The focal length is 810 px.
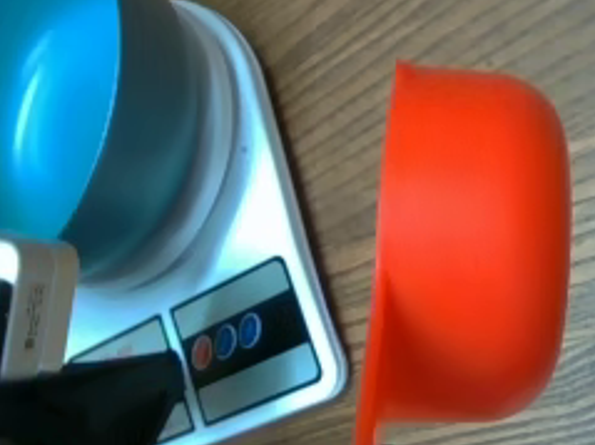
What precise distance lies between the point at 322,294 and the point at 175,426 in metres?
0.091

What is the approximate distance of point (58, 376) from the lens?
28.9cm

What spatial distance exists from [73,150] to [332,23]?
14.1 cm

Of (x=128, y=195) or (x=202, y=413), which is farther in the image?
(x=202, y=413)

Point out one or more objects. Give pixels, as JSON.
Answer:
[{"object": "orange scoop", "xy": [476, 239]}]

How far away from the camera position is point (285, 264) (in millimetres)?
344

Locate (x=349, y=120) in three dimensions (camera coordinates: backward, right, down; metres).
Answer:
(-0.361, 0.024, -0.045)

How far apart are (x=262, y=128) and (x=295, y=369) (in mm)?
106

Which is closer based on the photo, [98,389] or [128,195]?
[98,389]

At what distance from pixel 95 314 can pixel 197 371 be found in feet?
0.224

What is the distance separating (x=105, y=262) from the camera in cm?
34.7

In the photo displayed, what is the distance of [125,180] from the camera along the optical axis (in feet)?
1.033

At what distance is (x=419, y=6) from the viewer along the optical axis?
348 mm

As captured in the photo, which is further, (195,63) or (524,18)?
(195,63)

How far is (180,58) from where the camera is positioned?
33.5 centimetres

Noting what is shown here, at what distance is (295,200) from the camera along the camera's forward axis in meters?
0.355

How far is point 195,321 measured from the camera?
0.368 metres

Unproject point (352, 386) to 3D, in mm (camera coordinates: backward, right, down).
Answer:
(-340, 24, 69)
